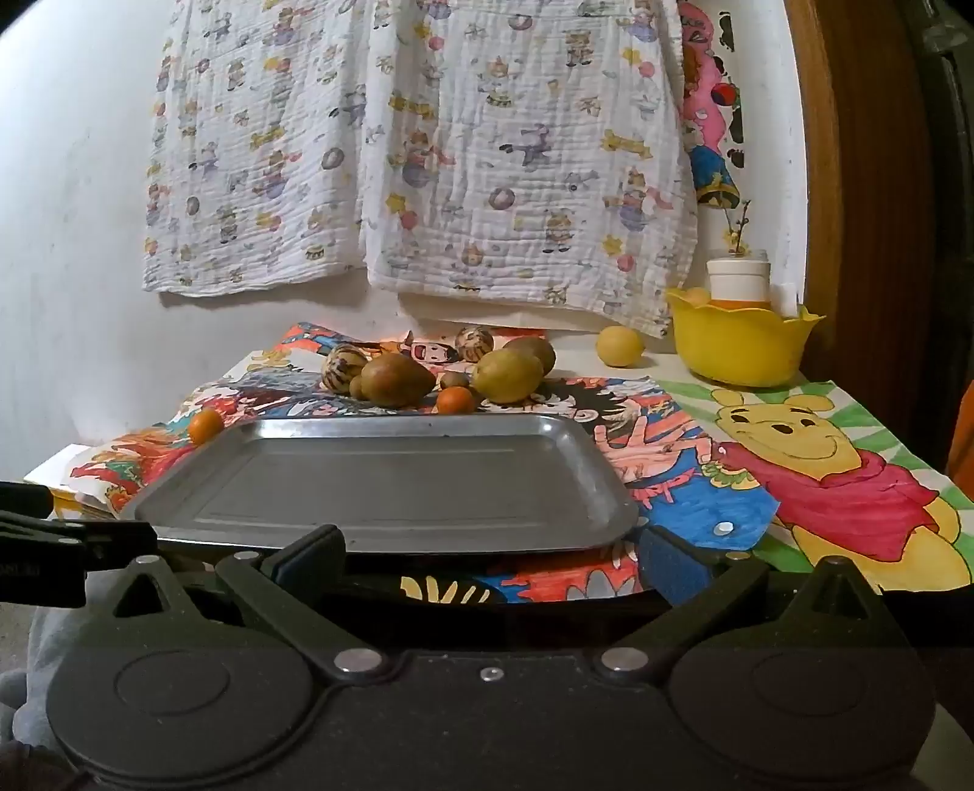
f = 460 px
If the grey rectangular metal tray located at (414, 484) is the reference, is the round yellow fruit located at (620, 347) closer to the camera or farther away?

farther

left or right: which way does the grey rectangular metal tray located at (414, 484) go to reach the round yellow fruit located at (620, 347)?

right

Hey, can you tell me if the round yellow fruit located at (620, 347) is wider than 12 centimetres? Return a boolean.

false

